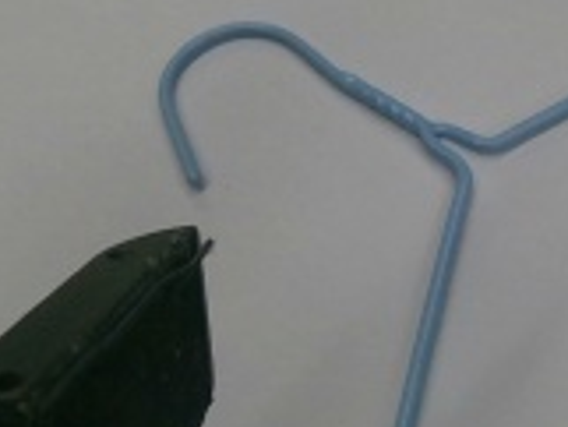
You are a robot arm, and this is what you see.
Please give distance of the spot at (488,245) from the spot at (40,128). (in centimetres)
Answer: Estimated: 13.8 centimetres.
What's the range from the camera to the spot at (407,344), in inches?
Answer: Roughly 7.6 inches.
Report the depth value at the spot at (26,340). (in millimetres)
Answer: Its depth is about 76 millimetres.
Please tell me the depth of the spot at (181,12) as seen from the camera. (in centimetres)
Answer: 26.4 centimetres or so.
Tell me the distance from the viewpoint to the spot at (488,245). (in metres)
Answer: The spot at (488,245) sits about 0.202 metres away.
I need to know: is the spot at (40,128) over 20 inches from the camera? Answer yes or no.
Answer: No.
